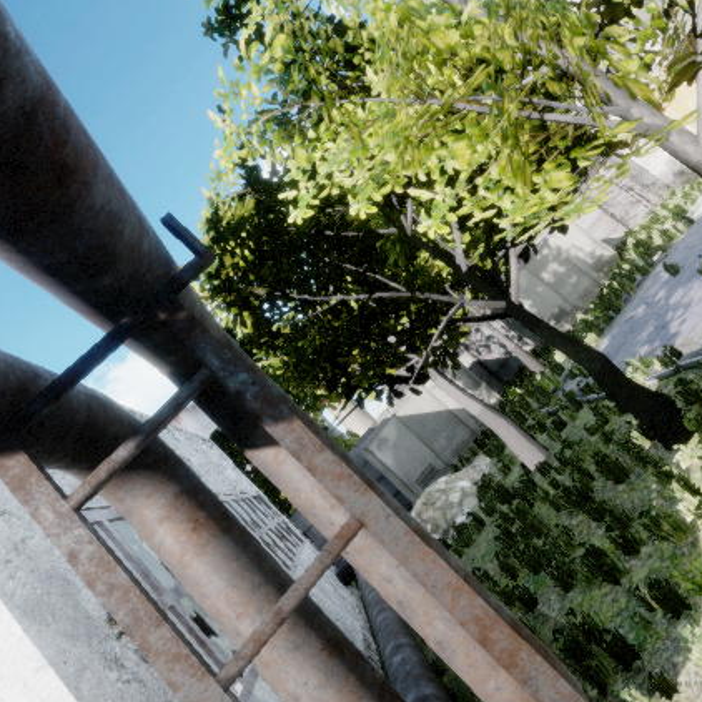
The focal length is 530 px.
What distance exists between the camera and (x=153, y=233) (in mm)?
2659

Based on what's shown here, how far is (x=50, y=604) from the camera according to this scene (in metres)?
4.01

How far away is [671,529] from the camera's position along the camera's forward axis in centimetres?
664

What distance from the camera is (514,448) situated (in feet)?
45.4

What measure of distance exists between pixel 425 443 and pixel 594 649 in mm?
15295

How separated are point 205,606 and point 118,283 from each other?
271cm

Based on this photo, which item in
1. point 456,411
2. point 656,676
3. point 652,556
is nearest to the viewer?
point 656,676

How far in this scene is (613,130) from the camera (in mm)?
4011

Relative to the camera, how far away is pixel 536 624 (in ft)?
27.2

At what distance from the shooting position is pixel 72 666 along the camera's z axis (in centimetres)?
370

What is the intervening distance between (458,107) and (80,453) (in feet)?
11.8

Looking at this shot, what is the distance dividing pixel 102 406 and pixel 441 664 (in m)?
8.38

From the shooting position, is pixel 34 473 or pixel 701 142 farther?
pixel 701 142

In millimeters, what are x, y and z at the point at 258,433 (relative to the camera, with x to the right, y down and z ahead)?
(-735, 615, 4308)

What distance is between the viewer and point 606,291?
67.3 ft

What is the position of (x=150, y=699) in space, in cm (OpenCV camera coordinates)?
(-145, 245, 417)

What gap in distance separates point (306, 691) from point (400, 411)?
18.5m

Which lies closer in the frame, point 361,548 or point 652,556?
point 361,548

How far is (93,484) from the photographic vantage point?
257cm

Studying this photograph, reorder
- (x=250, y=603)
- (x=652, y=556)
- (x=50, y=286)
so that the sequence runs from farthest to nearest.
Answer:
(x=652, y=556) > (x=250, y=603) > (x=50, y=286)

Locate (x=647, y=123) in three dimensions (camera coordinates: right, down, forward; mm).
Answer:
(2454, -1895, 4230)

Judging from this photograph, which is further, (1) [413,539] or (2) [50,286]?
(1) [413,539]

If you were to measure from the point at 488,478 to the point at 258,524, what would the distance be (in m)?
6.54
